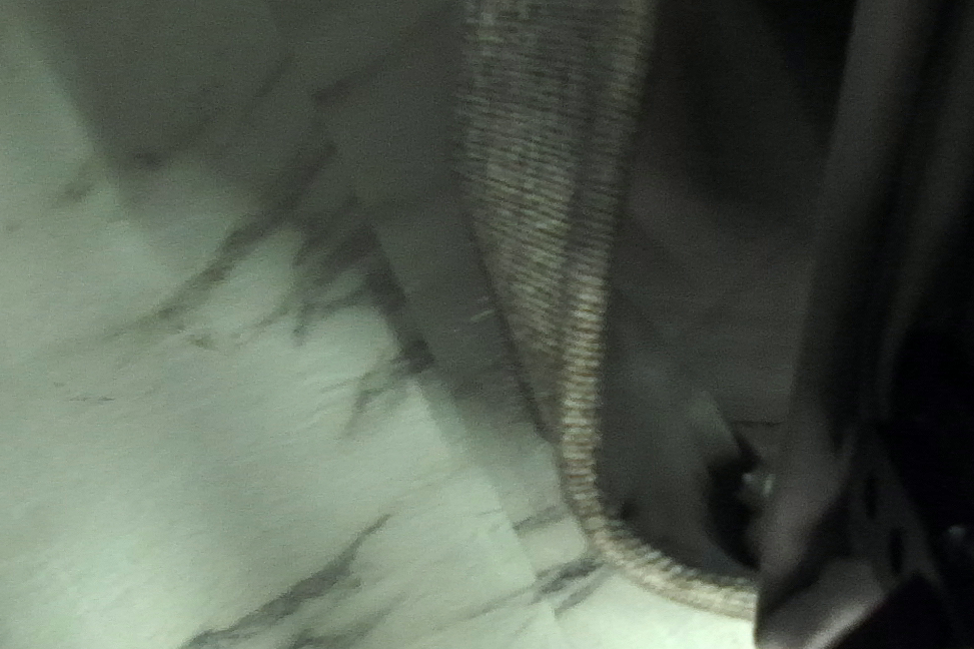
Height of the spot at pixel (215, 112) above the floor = 0.00 meters
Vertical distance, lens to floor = 0.30 meters
